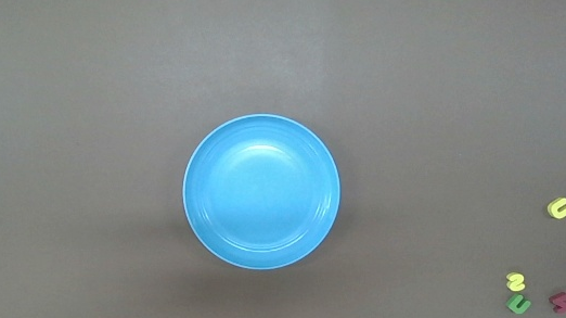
The blue plate at (262, 191) measures 0.198 m across.
